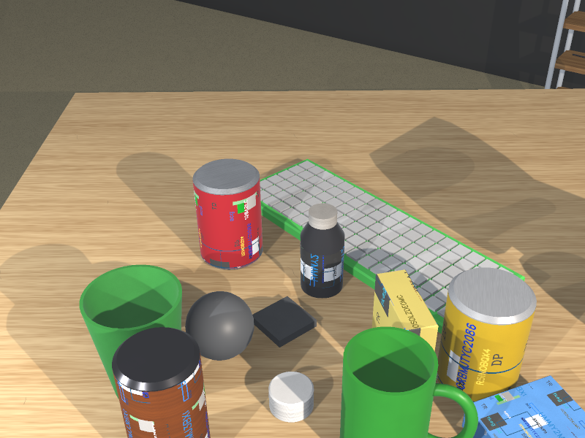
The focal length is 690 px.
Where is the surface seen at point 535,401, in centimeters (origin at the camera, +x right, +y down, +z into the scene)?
(21.0, 15.8, 59.8)

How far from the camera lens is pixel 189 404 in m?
0.523

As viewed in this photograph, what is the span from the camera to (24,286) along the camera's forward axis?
30.70 inches

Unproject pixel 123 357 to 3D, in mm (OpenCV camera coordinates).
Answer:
(-127, 104, 520)

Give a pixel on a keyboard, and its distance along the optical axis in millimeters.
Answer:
(372, 232), 829 millimeters

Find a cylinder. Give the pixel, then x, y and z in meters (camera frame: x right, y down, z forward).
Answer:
(291,396), at (-0.001, 0.157, 0.612)

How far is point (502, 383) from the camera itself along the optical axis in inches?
24.01

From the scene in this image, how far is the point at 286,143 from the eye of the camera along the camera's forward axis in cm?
105.3

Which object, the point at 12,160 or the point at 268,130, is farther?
the point at 12,160

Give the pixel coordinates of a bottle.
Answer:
(322,252)

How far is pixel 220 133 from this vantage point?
42.67 inches

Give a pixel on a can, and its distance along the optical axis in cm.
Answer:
[228, 213], 75.1 cm

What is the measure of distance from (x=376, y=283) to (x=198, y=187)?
225 mm

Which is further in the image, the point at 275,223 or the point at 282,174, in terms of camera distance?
the point at 282,174

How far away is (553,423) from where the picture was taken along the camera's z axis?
57.9 centimetres

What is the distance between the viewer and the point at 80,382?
660 mm

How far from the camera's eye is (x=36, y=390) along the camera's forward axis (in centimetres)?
65.3

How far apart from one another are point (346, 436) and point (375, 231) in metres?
0.318

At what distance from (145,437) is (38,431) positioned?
14.2 centimetres

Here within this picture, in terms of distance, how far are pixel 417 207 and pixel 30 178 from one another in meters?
0.538

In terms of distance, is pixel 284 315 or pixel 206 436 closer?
pixel 206 436
